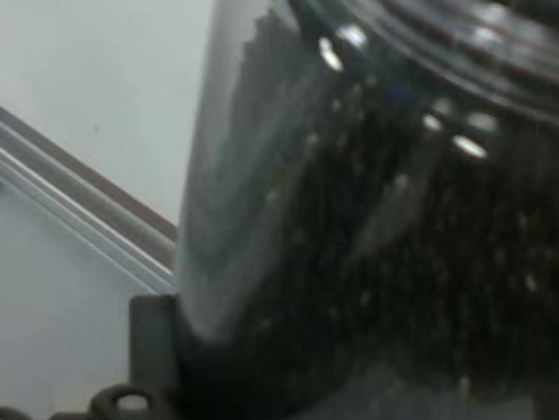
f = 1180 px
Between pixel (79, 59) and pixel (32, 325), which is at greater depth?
Farther: pixel (32, 325)
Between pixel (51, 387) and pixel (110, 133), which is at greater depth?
Farther: pixel (51, 387)
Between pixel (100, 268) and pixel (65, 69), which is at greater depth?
Farther: pixel (100, 268)
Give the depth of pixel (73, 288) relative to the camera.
The depth is 84.0 cm.
